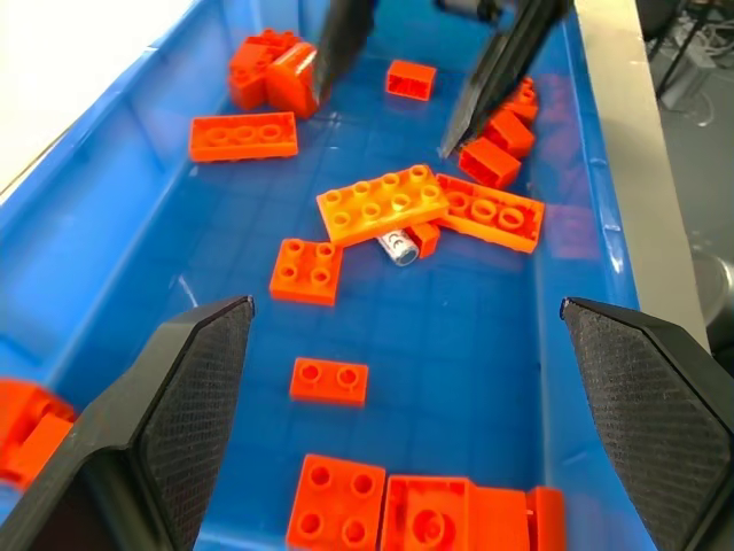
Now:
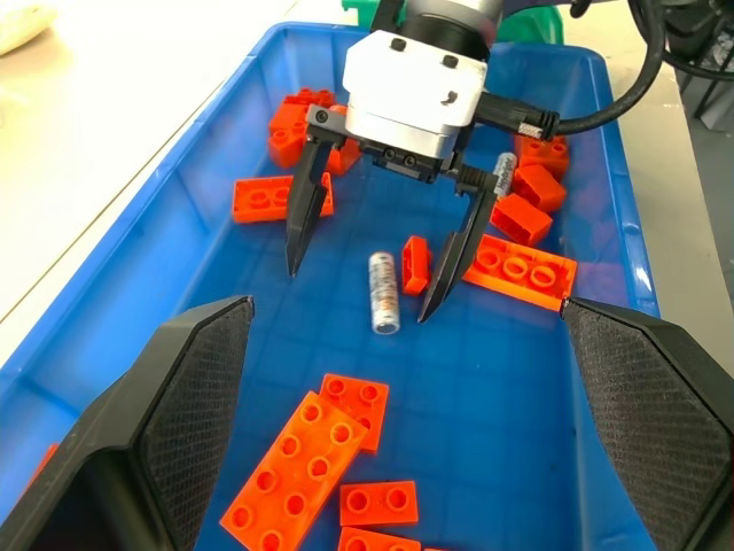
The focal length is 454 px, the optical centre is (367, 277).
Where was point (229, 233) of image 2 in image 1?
[187, 171]
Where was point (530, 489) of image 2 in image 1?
[495, 421]
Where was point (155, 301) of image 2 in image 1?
[105, 236]
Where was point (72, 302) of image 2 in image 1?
[8, 225]
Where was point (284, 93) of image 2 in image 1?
[246, 32]
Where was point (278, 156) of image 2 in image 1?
[239, 95]
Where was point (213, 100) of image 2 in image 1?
[168, 26]
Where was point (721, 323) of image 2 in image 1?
[680, 264]
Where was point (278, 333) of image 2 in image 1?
[239, 272]
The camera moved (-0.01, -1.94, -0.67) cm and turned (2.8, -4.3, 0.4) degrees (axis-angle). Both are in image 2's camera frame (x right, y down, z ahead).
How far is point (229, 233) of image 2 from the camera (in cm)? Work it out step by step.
In image 1: (187, 171)
Lens distortion: small
Corrected for the turn = (187, 171) rotated by (-2.8, 4.3, -0.4) degrees = (226, 198)
Disparity in y = 198 - 233 = -35 px
Pixels from centre = 198 - 277 = -79 px
Depth = (focal length × move down - pixels from centre × move ahead) / disparity = (454 × (-1.94) - (-79) × (-0.67)) / (-35) = (-880.76 - 52.93) / (-35) = -933.69 / (-35) = 26.7 cm
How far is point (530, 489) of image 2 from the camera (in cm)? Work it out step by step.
In image 1: (495, 421)
Lens distortion: small
Corrected for the turn = (495, 421) rotated by (-2.8, 4.3, -0.4) degrees = (536, 449)
Disparity in y = 449 - 489 = -40 px
Pixels from centre = 449 - 277 = 172 px
Depth = (focal length × move down - pixels from centre × move ahead) / disparity = (454 × (-1.94) - 172 × (-0.67)) / (-40) = (-880.76 - (-115.24)) / (-40) = -765.52 / (-40) = 19.1 cm
